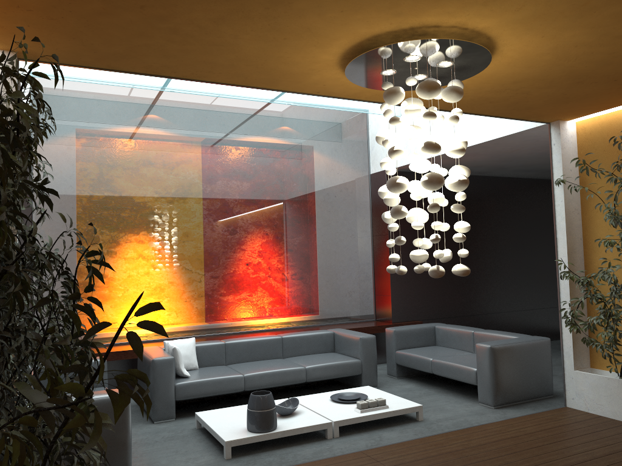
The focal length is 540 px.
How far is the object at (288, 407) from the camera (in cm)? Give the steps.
Opposite edges: (276, 412), (298, 400)
Real size ≈ 23.9 cm
Size in pixels = √((298 − 276)² + (412 − 400)²) = 25 px
Depth = focal length × real size / size in pixels = 540 × 23.9 / 25 = 516.2 cm
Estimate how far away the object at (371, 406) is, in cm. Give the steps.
Opposite edges: (355, 408), (386, 402)
Real size ≈ 30.4 cm
Size in pixels = √((386 − 355)² + (408 − 402)²) = 32 px
Depth = focal length × real size / size in pixels = 540 × 30.4 / 32 = 513.0 cm
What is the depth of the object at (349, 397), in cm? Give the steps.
Opposite edges: (330, 397), (368, 397)
Real size ≈ 39.6 cm
Size in pixels = 368 − 330 = 38 px
Depth = focal length × real size / size in pixels = 540 × 39.6 / 38 = 562.7 cm
